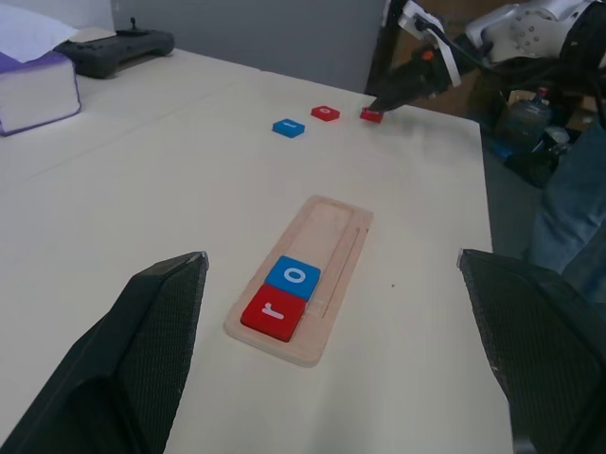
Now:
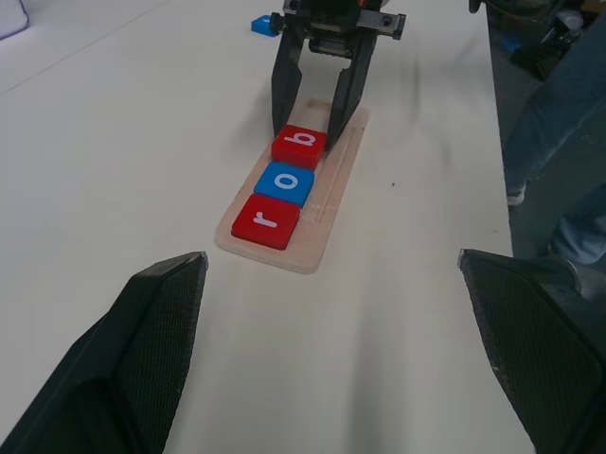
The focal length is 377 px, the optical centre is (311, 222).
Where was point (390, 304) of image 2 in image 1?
[385, 404]
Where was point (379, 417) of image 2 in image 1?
out of view
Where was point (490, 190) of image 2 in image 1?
hidden
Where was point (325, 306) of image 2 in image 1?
[323, 402]
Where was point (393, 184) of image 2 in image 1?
[392, 286]
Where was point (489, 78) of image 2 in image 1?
[482, 191]
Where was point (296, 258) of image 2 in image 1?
[299, 352]
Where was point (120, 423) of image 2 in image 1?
on the gripper
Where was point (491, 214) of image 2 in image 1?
hidden
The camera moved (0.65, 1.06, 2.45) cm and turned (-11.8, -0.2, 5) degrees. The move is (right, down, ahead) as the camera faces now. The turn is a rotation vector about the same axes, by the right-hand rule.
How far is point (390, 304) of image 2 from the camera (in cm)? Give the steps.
Same point in image 1: (385, 404)
Lens distortion: small
Without the rotation = (385, 404) rotated by (11.8, 0.2, -5) degrees = (392, 309)
Parallax in y = 309 - 304 = 5 px, too small to triangulate
Depth by eye ≈ 20.6 cm
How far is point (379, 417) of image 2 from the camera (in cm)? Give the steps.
Same point in image 1: out of view, so can't triangulate
Depth by eye ≈ 16.9 cm
